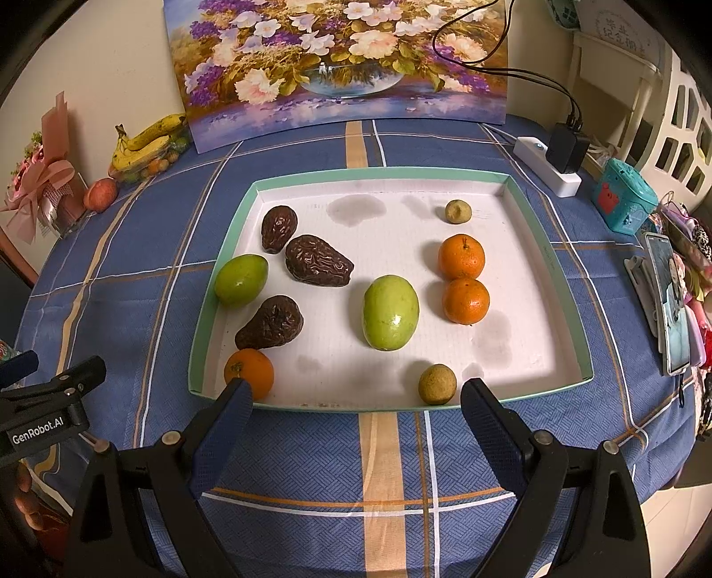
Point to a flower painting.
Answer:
(338,67)

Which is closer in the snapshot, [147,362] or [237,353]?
[237,353]

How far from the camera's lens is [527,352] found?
18.0 centimetres

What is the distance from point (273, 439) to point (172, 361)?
120 millimetres

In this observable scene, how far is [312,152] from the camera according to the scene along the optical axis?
0.33 meters

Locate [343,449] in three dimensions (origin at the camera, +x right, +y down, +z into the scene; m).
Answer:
(-0.007, 0.095, 0.161)

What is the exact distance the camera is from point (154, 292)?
24.4 centimetres

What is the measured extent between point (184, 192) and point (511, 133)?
0.56m

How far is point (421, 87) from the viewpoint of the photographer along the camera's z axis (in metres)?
0.34

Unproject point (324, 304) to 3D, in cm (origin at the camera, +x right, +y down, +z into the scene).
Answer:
(-2.4, 0.0, 21.5)

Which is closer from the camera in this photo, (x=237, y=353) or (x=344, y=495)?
(x=344, y=495)

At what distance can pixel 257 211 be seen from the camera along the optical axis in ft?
0.91

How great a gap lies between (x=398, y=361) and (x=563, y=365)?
139 millimetres

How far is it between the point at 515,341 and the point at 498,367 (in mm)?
26

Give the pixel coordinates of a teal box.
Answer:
[625,196]

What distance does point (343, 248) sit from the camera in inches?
9.54

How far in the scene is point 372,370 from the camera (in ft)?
0.61

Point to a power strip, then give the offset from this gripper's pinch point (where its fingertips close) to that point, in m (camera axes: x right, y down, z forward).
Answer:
[550, 171], offset (0.267, -0.219, 0.141)

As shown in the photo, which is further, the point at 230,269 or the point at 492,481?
the point at 230,269

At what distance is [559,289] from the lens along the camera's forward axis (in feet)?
0.60

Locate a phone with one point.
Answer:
(672, 303)
